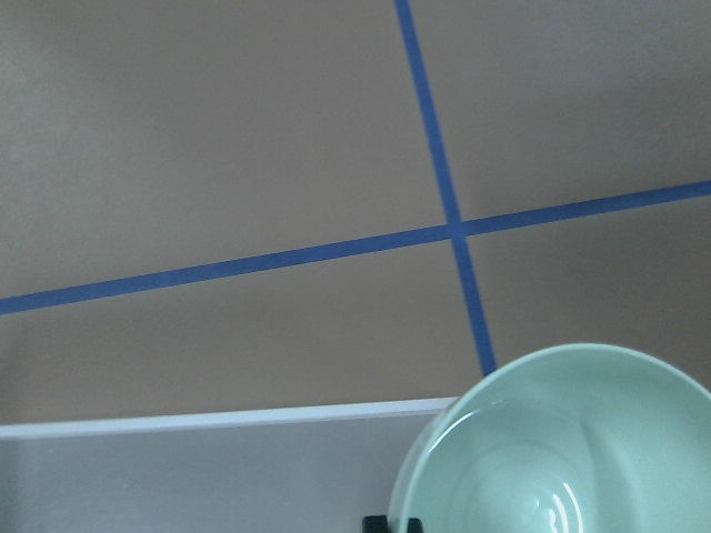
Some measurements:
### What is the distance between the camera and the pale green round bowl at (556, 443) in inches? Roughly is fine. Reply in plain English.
Estimated at 8 inches.

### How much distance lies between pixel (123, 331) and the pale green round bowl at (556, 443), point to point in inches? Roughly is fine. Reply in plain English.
It comes to 10 inches.

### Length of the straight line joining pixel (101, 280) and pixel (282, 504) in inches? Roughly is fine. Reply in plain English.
It comes to 7 inches.

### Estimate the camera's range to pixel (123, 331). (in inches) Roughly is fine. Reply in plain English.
The camera is 13 inches from pixel (123, 331).

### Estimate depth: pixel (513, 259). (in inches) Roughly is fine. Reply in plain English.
It's 13 inches away.

